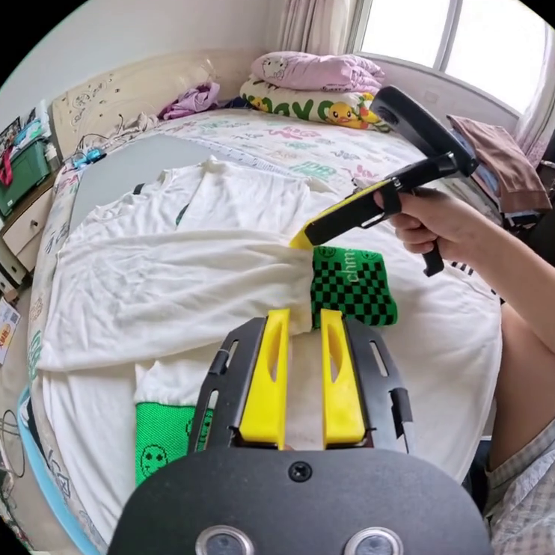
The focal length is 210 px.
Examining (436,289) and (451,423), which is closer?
(451,423)

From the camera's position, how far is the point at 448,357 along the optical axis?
227 mm

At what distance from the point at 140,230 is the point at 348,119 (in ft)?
5.271

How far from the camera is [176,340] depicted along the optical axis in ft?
0.853

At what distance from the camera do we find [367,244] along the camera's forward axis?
0.385m

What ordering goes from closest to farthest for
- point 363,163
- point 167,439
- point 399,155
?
point 167,439, point 363,163, point 399,155

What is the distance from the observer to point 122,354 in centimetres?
24.5

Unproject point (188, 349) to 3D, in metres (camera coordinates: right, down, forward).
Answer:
(-0.118, 0.089, 0.250)

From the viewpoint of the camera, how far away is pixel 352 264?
0.293m

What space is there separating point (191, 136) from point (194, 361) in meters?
1.325

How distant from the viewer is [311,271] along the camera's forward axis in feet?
0.979

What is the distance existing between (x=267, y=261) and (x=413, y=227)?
8.37 inches

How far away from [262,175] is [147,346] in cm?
51.4

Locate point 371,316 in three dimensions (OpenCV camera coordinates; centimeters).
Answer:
(11.9, 4.8, 24.5)

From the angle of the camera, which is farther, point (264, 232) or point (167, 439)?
point (264, 232)

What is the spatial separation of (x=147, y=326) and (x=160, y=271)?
11.0 cm

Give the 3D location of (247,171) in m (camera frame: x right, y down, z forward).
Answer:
(-0.093, -0.311, 0.583)

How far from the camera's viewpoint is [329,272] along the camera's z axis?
29.1cm

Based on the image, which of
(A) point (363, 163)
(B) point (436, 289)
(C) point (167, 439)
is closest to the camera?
(C) point (167, 439)

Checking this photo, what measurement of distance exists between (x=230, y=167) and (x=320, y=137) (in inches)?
27.67

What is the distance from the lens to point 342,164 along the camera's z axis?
0.712m

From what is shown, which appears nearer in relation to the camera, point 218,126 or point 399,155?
point 399,155

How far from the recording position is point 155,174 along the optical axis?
0.673 m
